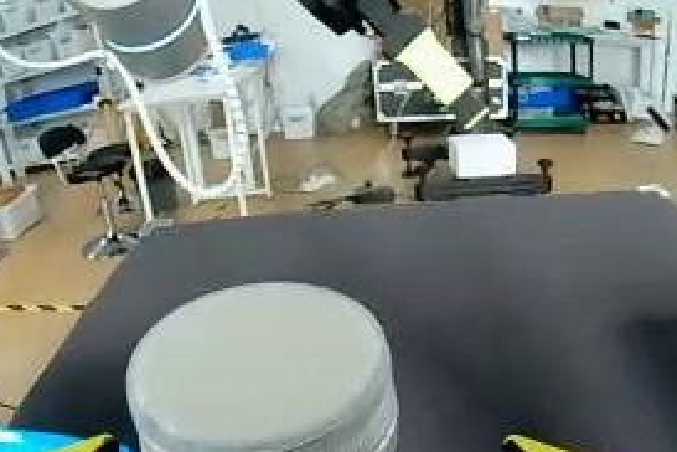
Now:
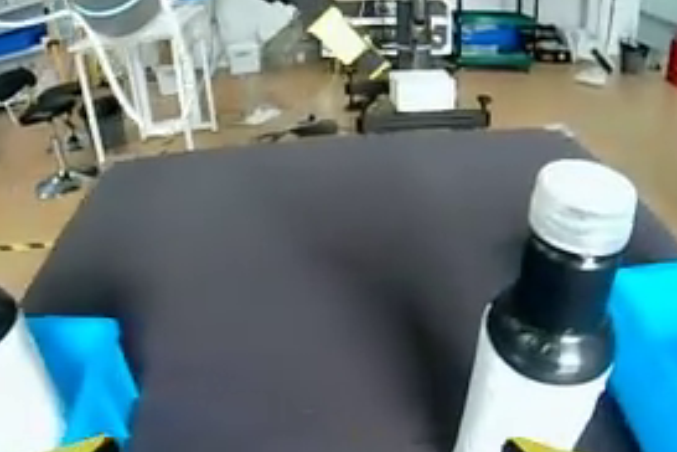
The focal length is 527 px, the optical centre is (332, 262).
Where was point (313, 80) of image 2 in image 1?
[369, 146]
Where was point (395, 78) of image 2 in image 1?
[454, 142]
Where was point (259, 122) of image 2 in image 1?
[314, 189]
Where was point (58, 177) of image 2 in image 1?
[106, 238]
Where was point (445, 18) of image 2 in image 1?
[501, 80]
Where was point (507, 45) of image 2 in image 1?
[562, 107]
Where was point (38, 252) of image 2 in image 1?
[77, 314]
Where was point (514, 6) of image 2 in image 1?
[568, 65]
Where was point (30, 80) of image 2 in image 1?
[80, 138]
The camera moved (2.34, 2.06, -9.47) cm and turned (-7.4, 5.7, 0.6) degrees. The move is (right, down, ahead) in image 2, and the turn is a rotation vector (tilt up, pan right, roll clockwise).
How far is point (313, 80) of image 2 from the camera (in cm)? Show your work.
In image 1: (369, 146)
Lens distortion: too large to triangulate
Estimated depth ≈ 359.6 cm
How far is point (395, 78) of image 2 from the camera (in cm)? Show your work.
In image 1: (454, 142)
Lens distortion: too large to triangulate
Estimated depth ≈ 252.5 cm
